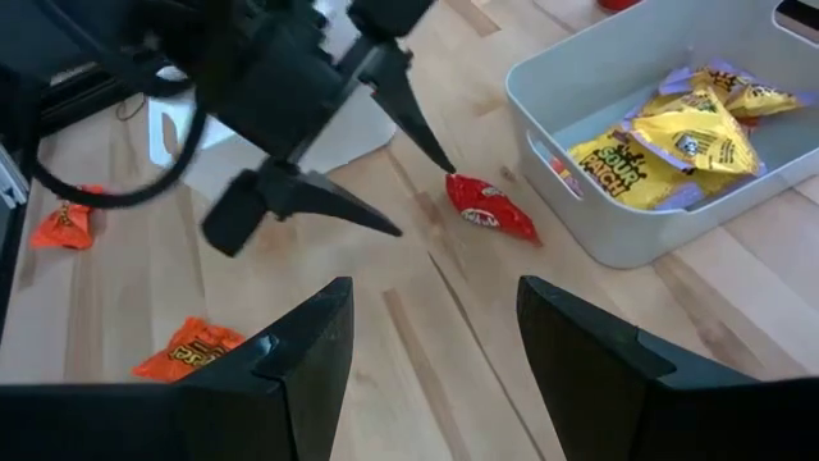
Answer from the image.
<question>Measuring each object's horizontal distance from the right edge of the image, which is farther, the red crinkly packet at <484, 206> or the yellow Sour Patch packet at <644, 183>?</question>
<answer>the red crinkly packet</answer>
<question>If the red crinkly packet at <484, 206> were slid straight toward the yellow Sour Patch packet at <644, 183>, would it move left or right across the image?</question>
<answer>right</answer>
